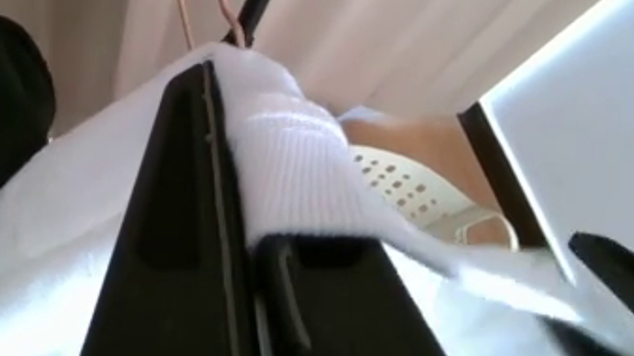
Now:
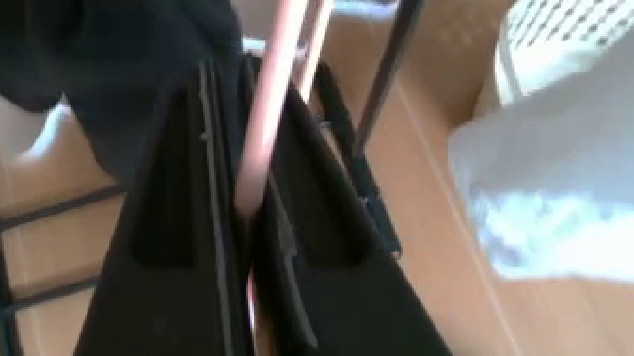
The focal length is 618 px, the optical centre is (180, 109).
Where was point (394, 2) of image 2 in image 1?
hidden
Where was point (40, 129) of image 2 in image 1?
out of view
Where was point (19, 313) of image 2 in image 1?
out of view
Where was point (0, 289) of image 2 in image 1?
out of view
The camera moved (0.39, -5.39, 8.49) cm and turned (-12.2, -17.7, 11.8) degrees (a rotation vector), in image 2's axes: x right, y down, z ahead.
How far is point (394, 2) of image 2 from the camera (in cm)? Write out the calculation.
In image 1: hidden, so can't triangulate
Depth by eye ≈ 129.0 cm
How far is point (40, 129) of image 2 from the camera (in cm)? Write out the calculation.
In image 1: out of view, so can't triangulate
Depth by eye ≈ 134.5 cm
